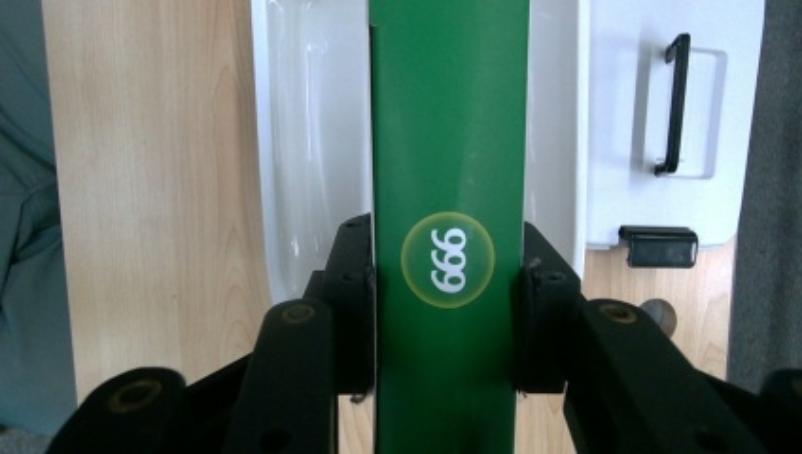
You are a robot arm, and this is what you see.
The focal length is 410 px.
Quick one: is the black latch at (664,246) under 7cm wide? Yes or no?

Yes

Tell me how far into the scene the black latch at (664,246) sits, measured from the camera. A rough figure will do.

34cm

